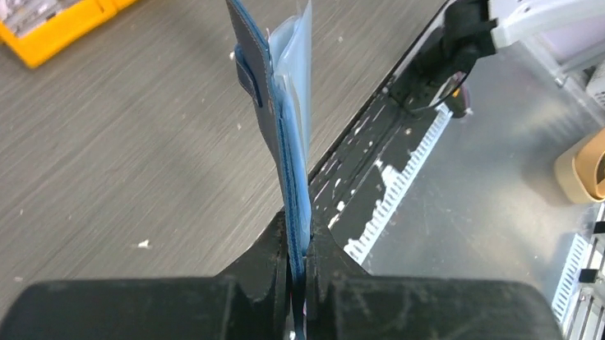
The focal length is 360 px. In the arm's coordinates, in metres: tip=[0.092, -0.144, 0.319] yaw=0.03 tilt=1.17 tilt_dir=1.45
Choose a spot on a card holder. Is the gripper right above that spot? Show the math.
Card holder: at (279, 112)
Spot straight below the gripper: (211, 257)
Error right in the image ~ -0.018 m (measured parallel to the ground, though from here the point appears right of the landing spot)
Error up in the image ~ 0.032 m
Image right, in the arm's axes = (cos(yaw), sin(yaw)) = (cos(0.03), sin(0.03)) = (1.000, 0.030)
Image up, in the arm's axes = (-sin(yaw), cos(yaw)) = (-0.030, 1.000)
Move = error right * image right + error up * image up = -0.018 * (1.000, 0.030) + 0.032 * (-0.030, 1.000) = (-0.019, 0.031) m
Goal = tip + move = (0.092, -0.144) + (-0.019, 0.031) = (0.073, -0.113) m
Distance to move = sqrt((-0.019)**2 + 0.031**2) = 0.036 m
Lined up (within 0.02 m)? 0.036 >= 0.02, so no
